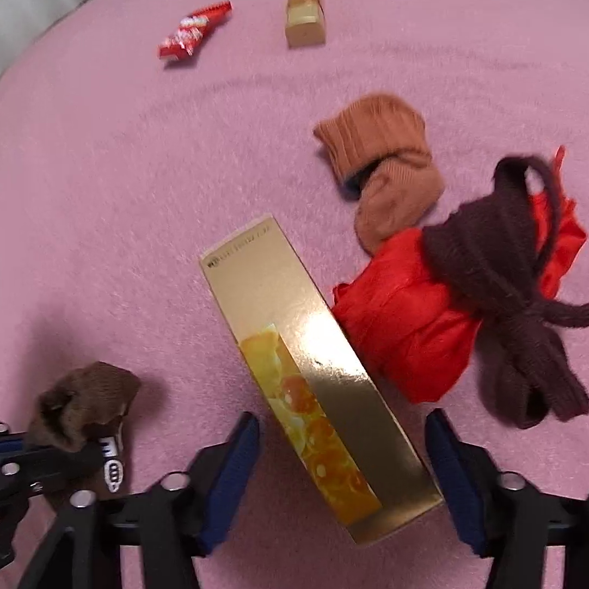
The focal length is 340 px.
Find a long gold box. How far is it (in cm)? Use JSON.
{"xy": [311, 369], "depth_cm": 10.0}
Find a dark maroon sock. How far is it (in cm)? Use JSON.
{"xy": [511, 282], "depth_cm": 9.6}
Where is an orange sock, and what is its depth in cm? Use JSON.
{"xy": [381, 168], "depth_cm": 12.2}
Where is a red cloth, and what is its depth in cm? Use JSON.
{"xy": [416, 320], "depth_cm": 9.6}
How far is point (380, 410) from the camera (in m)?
0.098
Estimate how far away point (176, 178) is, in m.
0.157
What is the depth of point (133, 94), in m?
0.183
